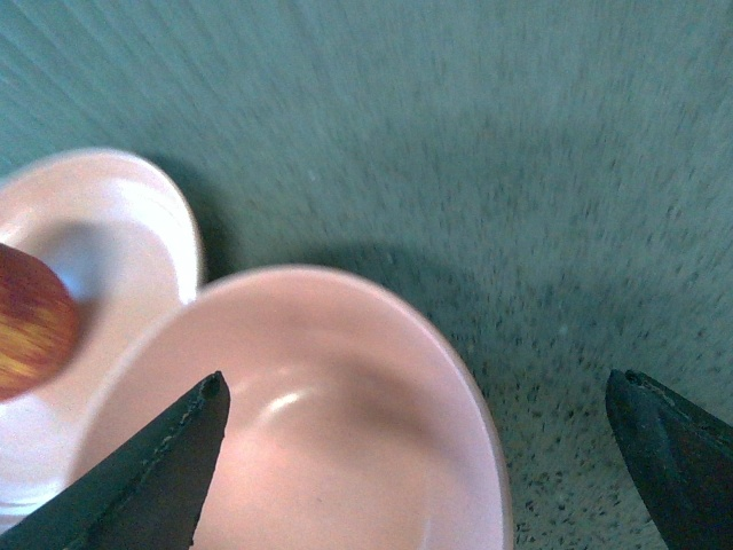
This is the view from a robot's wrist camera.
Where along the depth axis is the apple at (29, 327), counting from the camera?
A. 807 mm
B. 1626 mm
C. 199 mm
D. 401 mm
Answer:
C.
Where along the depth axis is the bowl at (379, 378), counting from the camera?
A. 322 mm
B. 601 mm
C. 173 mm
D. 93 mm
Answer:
C.
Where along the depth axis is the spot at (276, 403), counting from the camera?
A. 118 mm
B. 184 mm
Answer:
B.
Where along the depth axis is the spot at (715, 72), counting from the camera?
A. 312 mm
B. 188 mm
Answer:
B.
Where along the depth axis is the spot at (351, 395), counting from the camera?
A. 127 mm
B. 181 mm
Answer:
B.
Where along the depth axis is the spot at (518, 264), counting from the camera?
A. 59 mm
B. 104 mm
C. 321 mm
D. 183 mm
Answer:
D.
